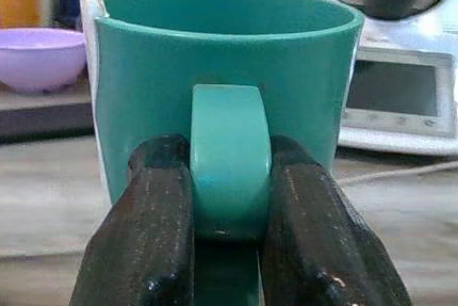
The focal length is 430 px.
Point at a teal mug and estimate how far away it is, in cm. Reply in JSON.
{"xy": [228, 67], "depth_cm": 9.2}
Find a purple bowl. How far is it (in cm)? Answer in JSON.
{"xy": [29, 59], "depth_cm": 49.4}
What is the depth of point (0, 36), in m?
0.568
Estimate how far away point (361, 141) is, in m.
0.387
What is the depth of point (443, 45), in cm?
41.4
